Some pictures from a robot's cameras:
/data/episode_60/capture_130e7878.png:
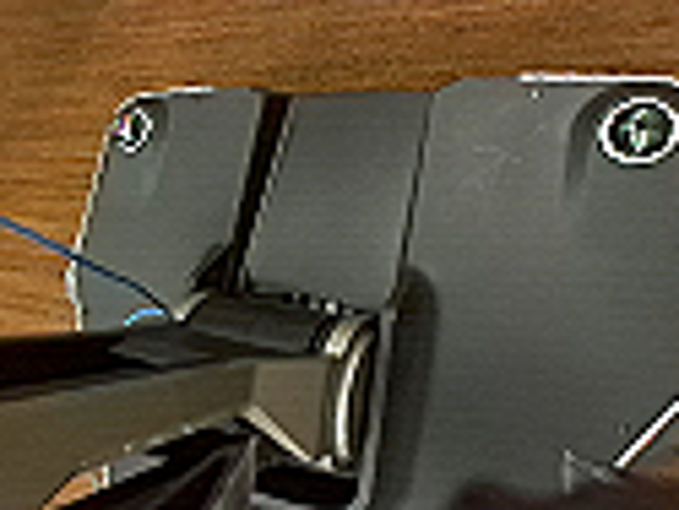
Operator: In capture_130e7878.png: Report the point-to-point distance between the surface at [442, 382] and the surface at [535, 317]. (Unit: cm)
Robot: Looks like 9 centimeters.
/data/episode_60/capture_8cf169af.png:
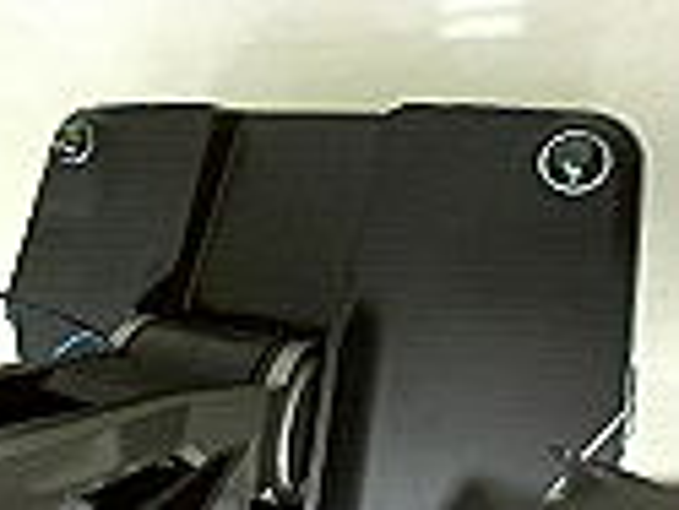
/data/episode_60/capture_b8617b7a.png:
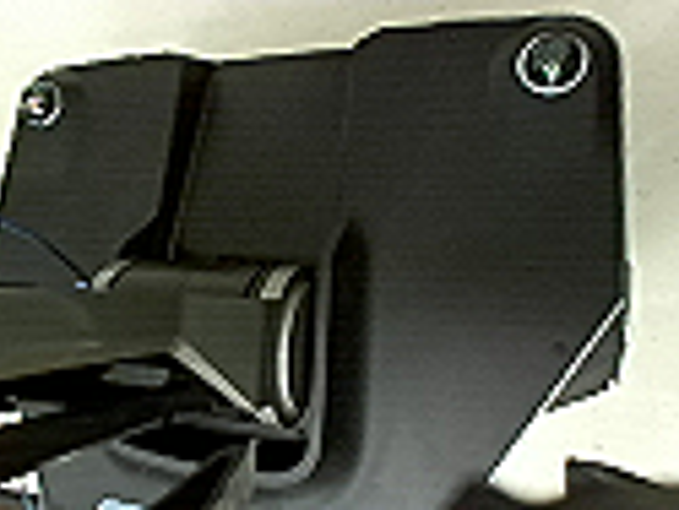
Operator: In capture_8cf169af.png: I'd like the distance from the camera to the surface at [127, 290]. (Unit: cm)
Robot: I'd estimate 52 centimeters.
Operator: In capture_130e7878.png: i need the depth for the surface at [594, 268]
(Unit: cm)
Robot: 40 centimeters, roughly.
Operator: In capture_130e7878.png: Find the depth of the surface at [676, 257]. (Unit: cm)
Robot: The camera is 37 centimeters from the surface at [676, 257].
